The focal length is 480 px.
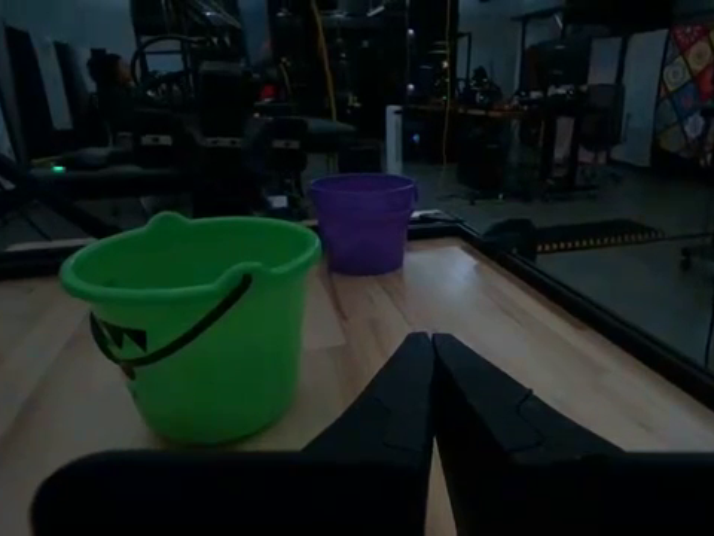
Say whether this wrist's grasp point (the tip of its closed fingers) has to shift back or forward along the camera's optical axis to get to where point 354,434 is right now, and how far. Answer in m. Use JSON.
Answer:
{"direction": "back", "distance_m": 0.047}

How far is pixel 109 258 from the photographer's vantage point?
0.365 m

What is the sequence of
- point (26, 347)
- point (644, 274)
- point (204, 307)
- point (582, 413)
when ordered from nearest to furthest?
point (204, 307), point (582, 413), point (26, 347), point (644, 274)

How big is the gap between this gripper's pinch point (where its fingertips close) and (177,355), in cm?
23.4

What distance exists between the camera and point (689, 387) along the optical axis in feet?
1.233

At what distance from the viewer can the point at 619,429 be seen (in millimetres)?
339

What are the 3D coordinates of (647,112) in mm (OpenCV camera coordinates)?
(3057, -1632, 4852)

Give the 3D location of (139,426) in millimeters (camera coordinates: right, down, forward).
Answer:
(-163, 120, 371)

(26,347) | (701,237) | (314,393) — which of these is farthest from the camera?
(701,237)

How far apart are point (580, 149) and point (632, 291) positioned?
114.39 inches

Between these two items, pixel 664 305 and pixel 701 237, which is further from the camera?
pixel 701 237

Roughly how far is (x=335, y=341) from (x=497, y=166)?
4.869 metres

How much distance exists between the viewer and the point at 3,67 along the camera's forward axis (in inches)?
178.01

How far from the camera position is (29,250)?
2.447 ft

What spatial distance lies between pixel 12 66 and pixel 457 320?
5580 mm

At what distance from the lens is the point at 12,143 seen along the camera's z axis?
4.578m

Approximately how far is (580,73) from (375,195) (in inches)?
203.81

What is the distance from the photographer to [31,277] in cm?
68.7

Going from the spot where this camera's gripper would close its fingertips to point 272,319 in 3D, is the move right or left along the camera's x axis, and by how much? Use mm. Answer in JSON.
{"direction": "left", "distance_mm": 71}

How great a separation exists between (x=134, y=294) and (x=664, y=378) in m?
0.413

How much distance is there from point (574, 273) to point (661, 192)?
2.638 meters

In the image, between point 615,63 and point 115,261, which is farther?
point 615,63

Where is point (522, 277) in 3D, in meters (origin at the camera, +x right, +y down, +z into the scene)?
(0.215, 0.013, 0.611)

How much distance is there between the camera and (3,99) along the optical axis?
4.512 meters

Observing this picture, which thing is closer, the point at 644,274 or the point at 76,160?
the point at 76,160

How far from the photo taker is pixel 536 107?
16.044 feet

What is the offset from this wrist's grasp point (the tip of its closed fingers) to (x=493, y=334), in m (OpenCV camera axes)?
(0.121, 0.048, 0.372)
